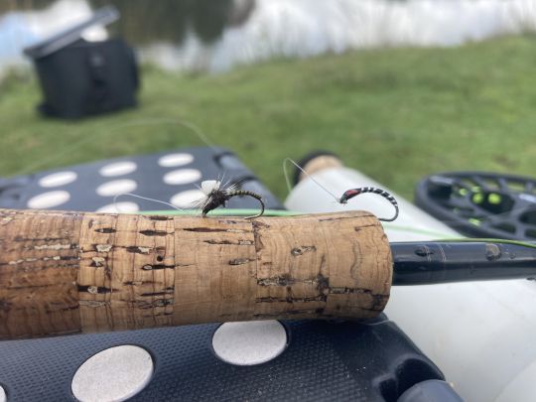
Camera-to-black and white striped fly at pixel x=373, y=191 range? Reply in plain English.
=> It's roughly 17.8 cm from the lens.
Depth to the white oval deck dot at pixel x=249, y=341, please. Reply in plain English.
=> I'd estimate 17.9 cm.
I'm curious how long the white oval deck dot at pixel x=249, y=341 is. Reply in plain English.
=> Looks like 1.8 cm.
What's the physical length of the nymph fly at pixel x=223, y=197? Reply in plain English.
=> Somewhere around 1.4 cm.
